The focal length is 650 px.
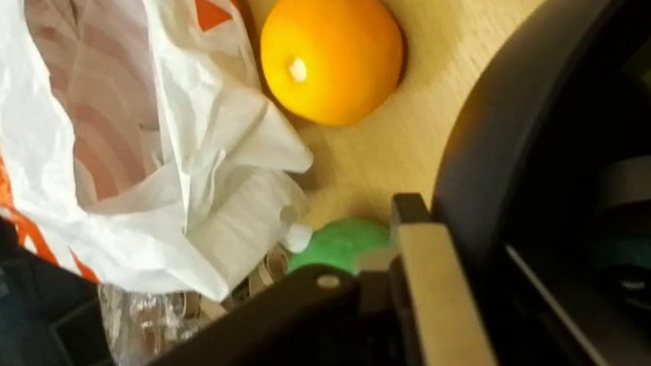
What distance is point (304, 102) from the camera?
0.346 m

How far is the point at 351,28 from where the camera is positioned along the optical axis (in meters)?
0.315

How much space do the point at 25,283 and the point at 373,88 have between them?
311.4 cm

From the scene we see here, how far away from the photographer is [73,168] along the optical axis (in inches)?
16.62

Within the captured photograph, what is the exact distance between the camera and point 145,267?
1.336ft

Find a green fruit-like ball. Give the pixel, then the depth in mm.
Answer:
[345,243], 377 mm

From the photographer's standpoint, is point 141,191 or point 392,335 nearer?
point 392,335

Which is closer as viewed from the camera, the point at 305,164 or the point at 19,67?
the point at 305,164

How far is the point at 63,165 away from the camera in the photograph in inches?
16.79

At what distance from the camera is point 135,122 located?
48.9 centimetres

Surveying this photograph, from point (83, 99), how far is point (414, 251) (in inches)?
15.19

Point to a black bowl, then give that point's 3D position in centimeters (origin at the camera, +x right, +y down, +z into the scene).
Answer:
[498, 89], at (3.6, -2.0, 13.6)

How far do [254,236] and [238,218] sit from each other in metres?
0.014

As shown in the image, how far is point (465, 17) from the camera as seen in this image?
0.316 m

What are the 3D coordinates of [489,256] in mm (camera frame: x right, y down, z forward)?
(31, 14, 124)

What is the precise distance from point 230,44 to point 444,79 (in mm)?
138

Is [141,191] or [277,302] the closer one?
[277,302]

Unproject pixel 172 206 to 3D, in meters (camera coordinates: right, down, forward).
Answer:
(-0.092, 0.014, 0.389)

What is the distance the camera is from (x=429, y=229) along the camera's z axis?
0.444 feet
